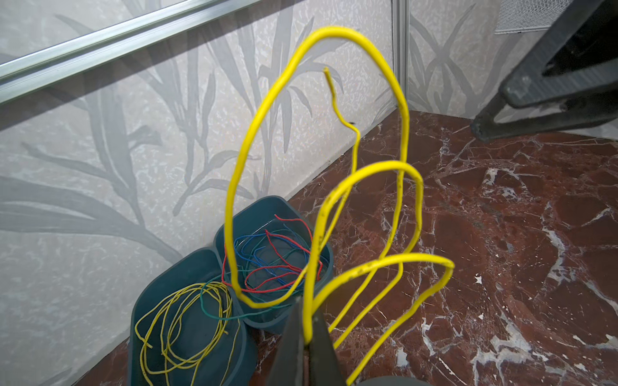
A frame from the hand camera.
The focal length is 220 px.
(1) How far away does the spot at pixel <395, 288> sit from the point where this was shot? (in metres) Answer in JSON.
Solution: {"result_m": 0.344}
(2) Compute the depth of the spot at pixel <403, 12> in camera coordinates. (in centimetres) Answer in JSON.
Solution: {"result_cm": 61.0}
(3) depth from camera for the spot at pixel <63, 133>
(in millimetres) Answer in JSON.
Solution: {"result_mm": 308}
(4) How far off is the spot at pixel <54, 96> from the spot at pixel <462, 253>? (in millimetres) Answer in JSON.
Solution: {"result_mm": 632}
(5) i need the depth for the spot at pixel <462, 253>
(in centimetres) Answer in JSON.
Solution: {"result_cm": 35.1}
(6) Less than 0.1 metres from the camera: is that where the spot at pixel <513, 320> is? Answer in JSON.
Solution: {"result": false}
